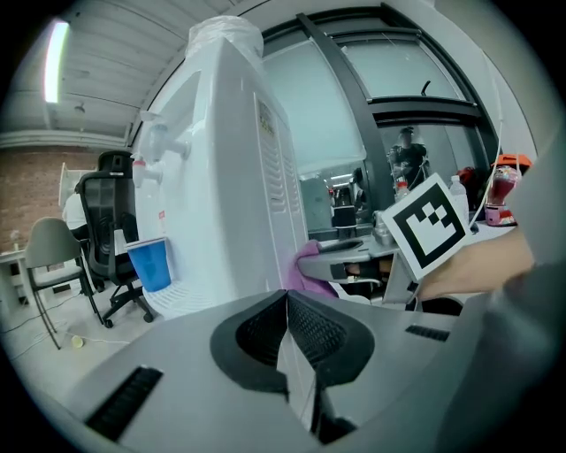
- Is point column 263, row 116 more distant from the camera than 4in? (yes/no)
- yes
- How far are point column 349, row 219 and point column 271, row 234 from each other? Roughly is fine.
- 18in
- How far away from the viewer does point column 225, row 121 sit? Roughly is fine.
- 5in
- whether point column 263, row 301 is farther from the viewer than point column 335, row 259
(yes/no)
- no
